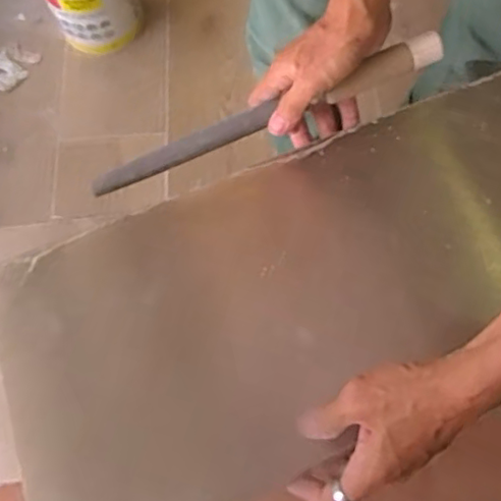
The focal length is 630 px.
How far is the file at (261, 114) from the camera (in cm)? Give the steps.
Opposite edges: (93, 183), (442, 42)
Physical size: about 31.6 cm
Size in pixels = sqrt((442 - 93)^2 + (183 - 42)^2) = 376 px
Distance from the camera = focal length * physical size / size in pixels = 630 * 31.6 / 376 = 52.9 cm
